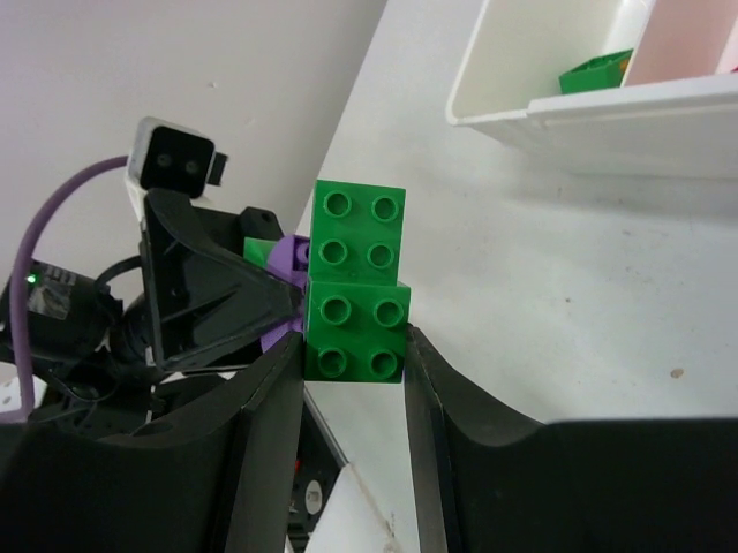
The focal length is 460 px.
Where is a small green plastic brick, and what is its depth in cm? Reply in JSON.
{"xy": [257, 250], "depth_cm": 23.5}
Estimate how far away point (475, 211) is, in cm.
35.5
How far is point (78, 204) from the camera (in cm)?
59.9
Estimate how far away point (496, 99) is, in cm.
26.4
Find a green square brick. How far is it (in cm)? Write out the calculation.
Pixel: (358, 322)
Edges: (355, 382), (359, 284)
Size in the image = sqrt((359 - 355)**2 + (382 - 284)**2) = 98 px
Physical size ~ 3.0 cm
Depth = focal length * physical size / size in the image = 460 * 3.0 / 98 = 14.1 cm
